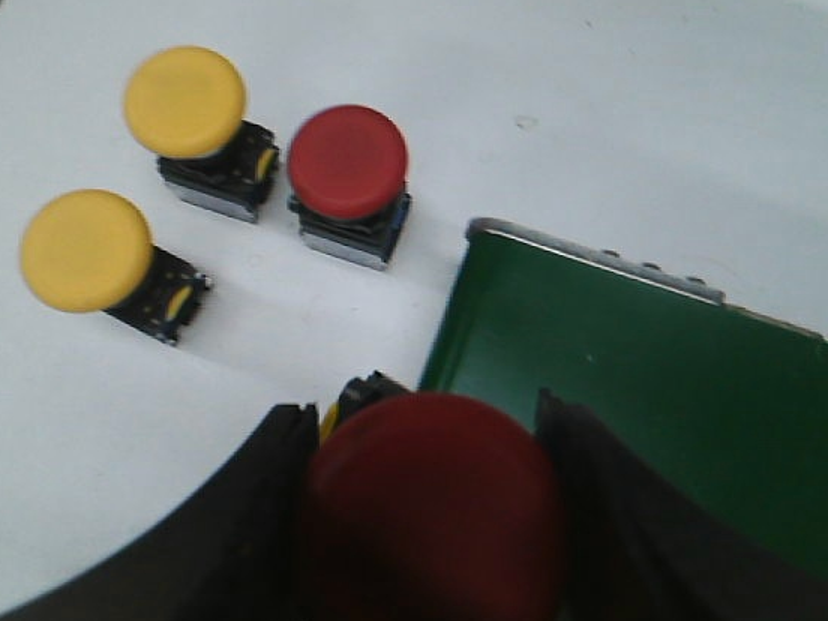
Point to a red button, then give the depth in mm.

x=432, y=528, 98mm

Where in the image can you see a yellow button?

x=185, y=104

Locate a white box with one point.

no white box in view

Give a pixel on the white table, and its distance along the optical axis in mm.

x=572, y=93, 319mm

